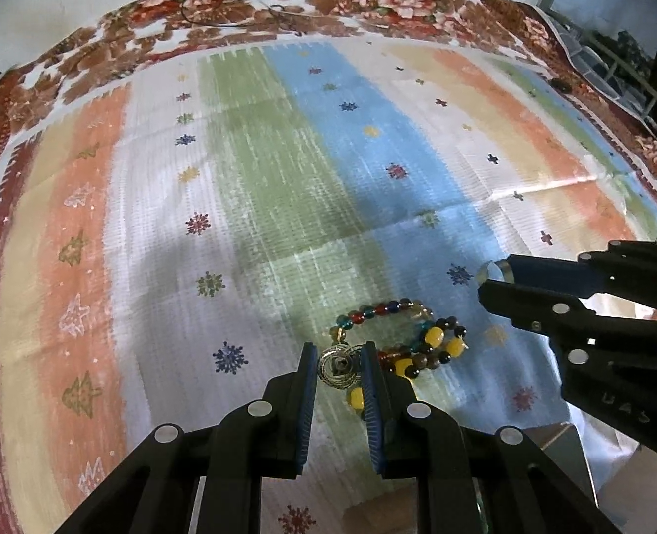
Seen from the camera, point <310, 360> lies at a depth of 0.108 m.
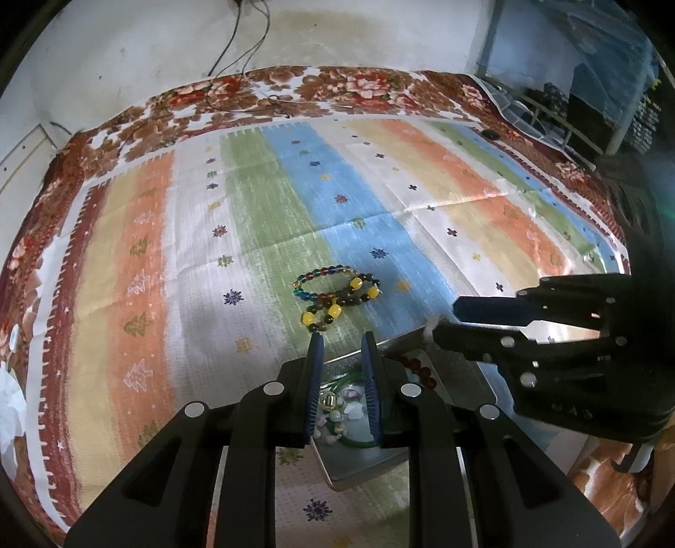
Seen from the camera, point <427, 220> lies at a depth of 0.387 m.
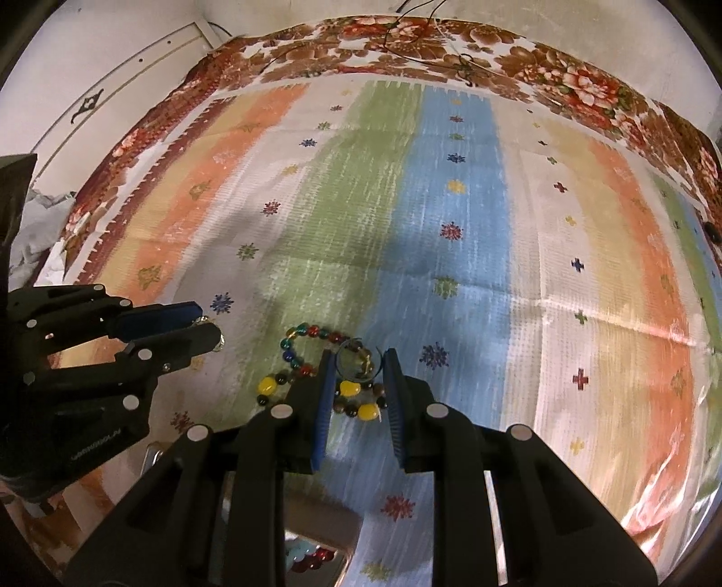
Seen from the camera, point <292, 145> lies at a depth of 0.331 m.
